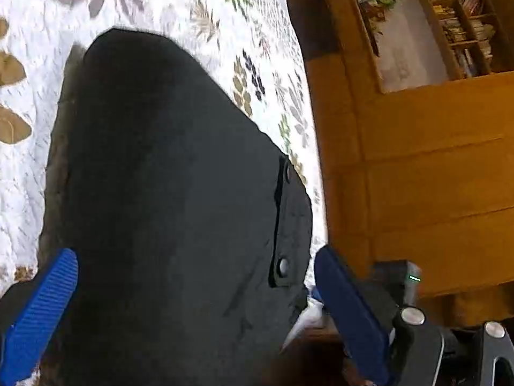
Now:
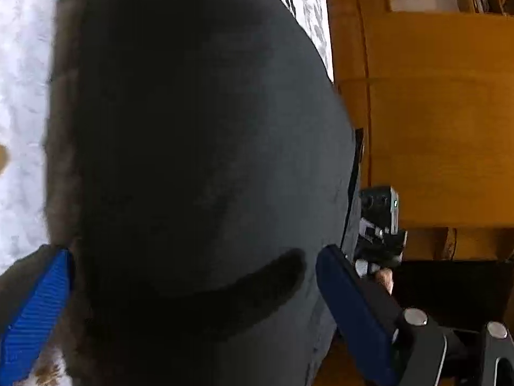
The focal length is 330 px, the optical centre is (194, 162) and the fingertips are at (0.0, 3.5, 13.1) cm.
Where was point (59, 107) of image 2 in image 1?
[63, 115]
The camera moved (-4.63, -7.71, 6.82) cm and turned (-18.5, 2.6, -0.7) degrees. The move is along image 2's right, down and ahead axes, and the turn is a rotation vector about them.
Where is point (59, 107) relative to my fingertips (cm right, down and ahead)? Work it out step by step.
Same point in image 1: (63, 115)
Lens distortion: noticeable, but triangulation still works here
With the camera's turn undone = (63, 115) rotated by (18.5, -2.6, 0.7) degrees = (31, -8)
Parallax in y = -8 − 107 = -115 px
Pixels from centre = -8 − 162 = -170 px
Depth = (focal length × move down − pixels from centre × move ahead) ÷ parallax = (330 × (-7.71) − (-170) × 6.82) ÷ (-115) = (-2544.3 − (-1159.4)) ÷ (-115) = -1384.9 ÷ (-115) = 12.0 cm
Right of the camera ≈ -5.3 cm
Down from the camera ≈ -2.1 cm
Offset = (right, down, depth) − fingertips = (-5.3, -2.1, 12.0) − (0.0, 3.5, 13.1) = (-5.3, -5.6, -1.1) cm
Is that point where the fingertips would close? no
